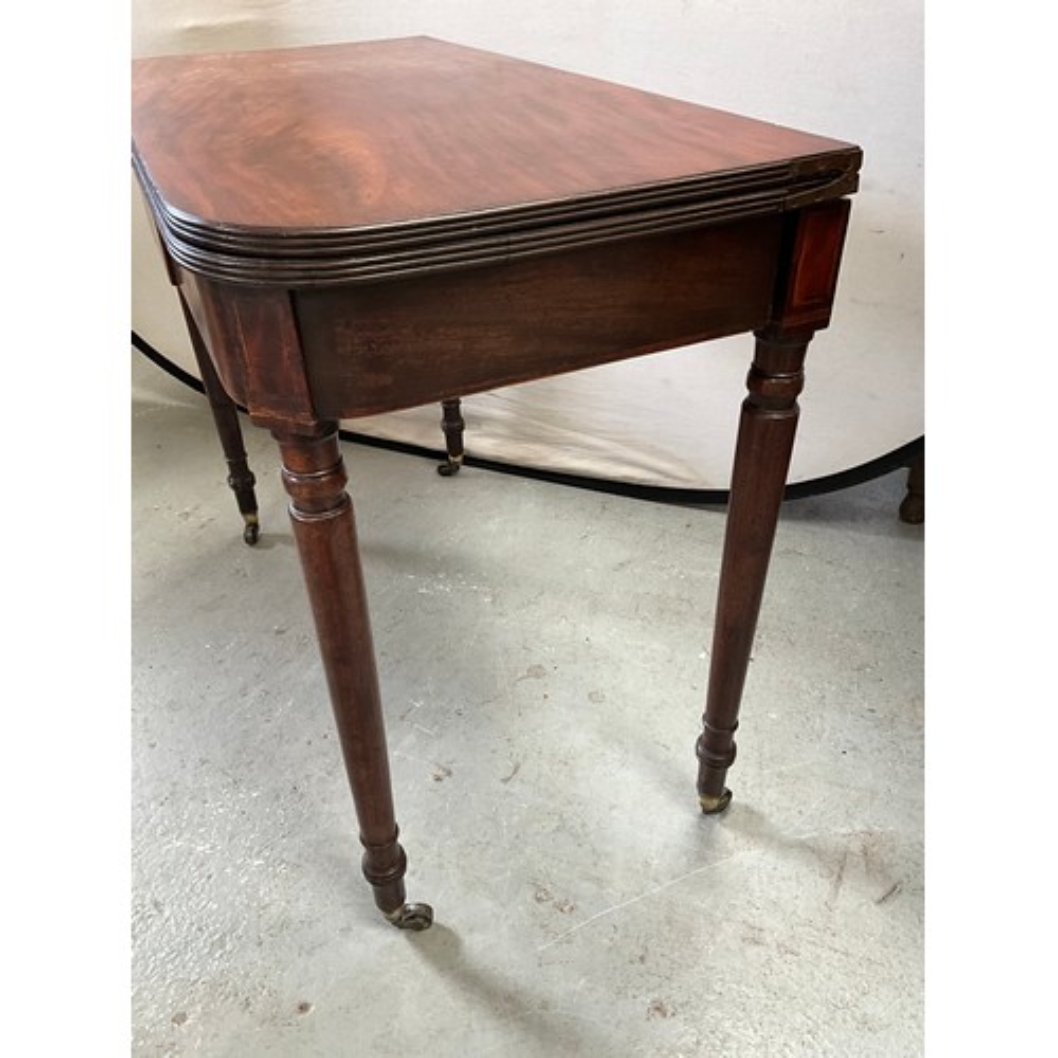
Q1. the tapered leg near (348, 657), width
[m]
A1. 0.043 meters

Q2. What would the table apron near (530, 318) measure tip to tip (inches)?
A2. 14.5 inches

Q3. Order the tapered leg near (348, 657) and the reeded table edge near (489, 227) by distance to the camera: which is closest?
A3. The reeded table edge

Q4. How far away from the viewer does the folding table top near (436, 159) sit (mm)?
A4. 1099 millimeters

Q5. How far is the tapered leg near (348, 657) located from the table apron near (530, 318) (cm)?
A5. 34.1 centimeters

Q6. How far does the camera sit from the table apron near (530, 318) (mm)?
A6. 1055 millimeters

